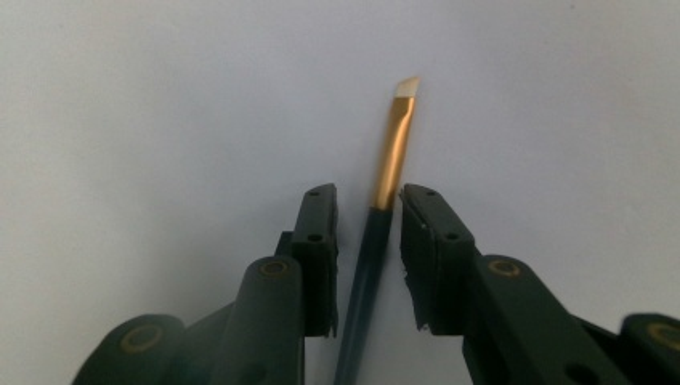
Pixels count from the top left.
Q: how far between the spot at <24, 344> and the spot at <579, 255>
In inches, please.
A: 7.3in
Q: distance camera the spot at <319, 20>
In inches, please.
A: Looks like 4.3in.
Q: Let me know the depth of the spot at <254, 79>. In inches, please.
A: Approximately 4.3in.
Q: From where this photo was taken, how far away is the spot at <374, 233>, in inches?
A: Close to 3.8in.
